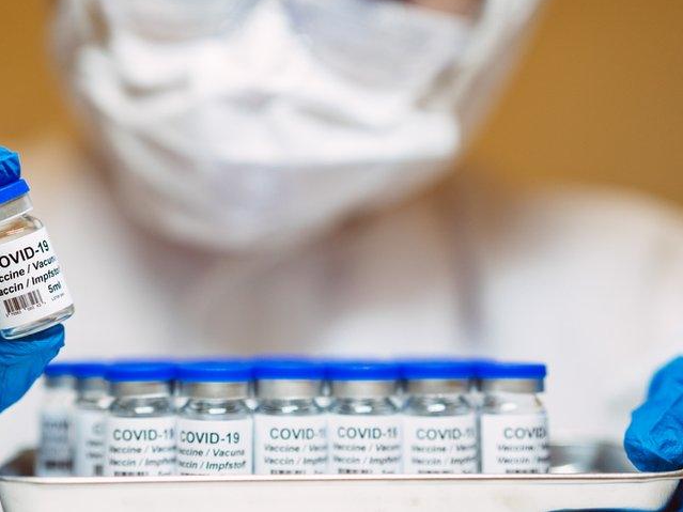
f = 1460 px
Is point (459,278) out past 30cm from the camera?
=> Yes
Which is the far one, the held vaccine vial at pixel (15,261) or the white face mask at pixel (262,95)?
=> The white face mask.
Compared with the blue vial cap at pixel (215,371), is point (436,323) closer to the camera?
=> No
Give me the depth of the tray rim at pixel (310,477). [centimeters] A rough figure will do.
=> 38cm, roughly.
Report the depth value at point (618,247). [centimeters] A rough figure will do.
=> Roughly 62cm from the viewpoint.
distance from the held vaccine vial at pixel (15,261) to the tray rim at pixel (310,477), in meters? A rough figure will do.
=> I'd say 0.10m.
